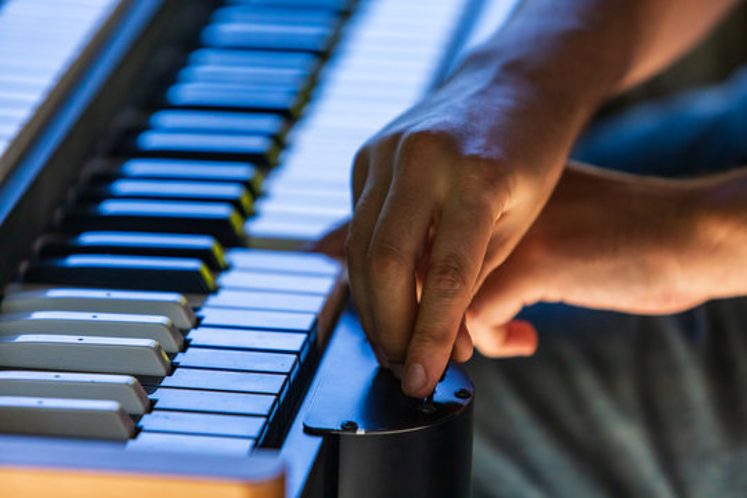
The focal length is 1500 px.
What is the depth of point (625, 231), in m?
0.733
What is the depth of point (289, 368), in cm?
59.0
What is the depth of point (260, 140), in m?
0.777
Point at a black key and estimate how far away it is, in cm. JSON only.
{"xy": [123, 273], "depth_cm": 64.4}
